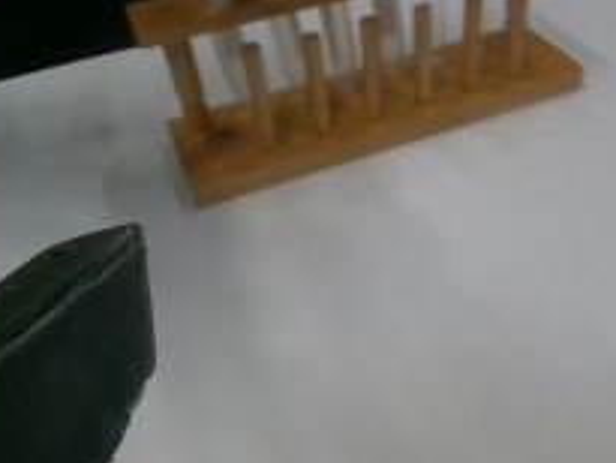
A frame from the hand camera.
### Let me know the depth of the wooden rack @ 368,106.
Options: 35.5 centimetres | 69.5 centimetres
35.5 centimetres

### Distance of the wooden rack @ 368,106 relative to the spot at 524,64?
Options: 36.4 centimetres | 10.6 centimetres | 16.0 centimetres | 24.2 centimetres
10.6 centimetres

### How much distance separates the camera from the spot at 470,266?
Options: 47.2 centimetres | 29.0 centimetres
29.0 centimetres

### depth from camera for the spot at 172,455
Options: 14.6 centimetres | 5.1 centimetres | 24.7 centimetres | 8.6 centimetres
24.7 centimetres

### Judging by depth only, is the spot at 226,290 nearer to the viewer than the spot at 85,124?
Options: No | Yes
Yes

### For the log: distance between the spot at 247,130 and the spot at 172,455?
Options: 62.3 centimetres | 33.7 centimetres | 18.2 centimetres | 115.1 centimetres
18.2 centimetres

